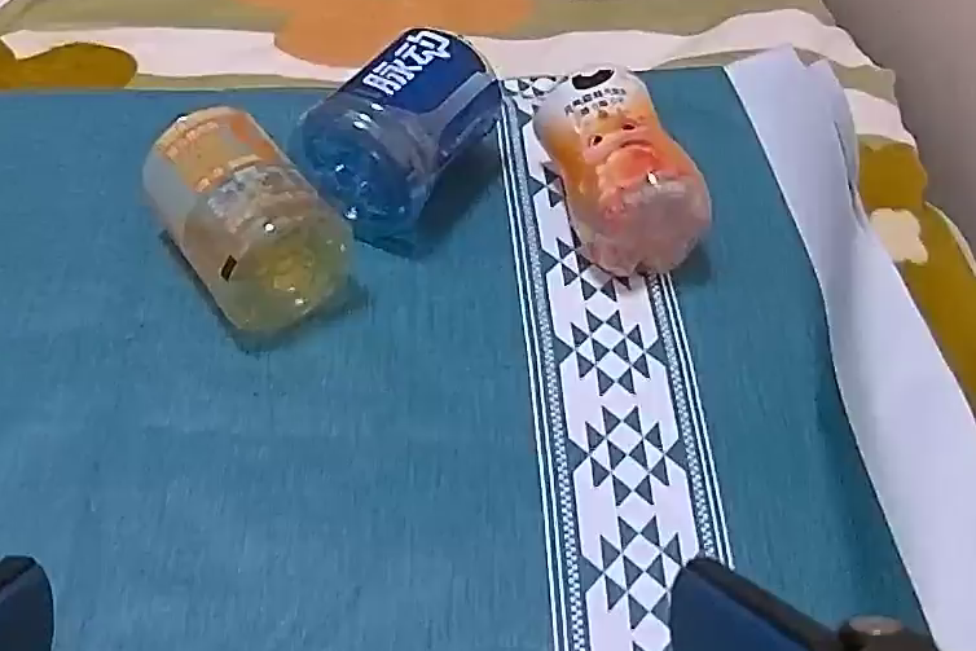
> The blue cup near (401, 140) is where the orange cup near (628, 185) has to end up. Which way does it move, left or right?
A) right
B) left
B) left
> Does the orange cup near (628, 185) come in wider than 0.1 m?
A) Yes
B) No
B) No
